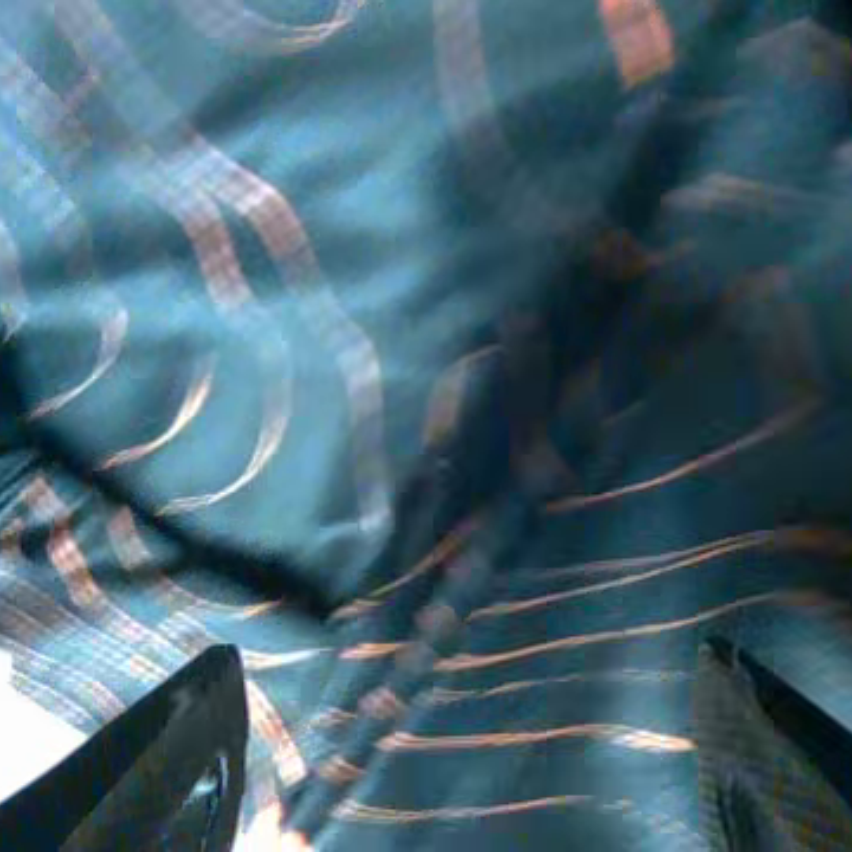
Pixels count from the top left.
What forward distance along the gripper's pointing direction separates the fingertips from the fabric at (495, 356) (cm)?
I'd say 3.3 centimeters.
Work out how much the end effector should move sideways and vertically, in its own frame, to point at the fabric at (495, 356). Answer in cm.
It's 0.4 centimeters to the right and 3.4 centimeters up in the gripper's frame.
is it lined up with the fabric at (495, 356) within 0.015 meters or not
No.
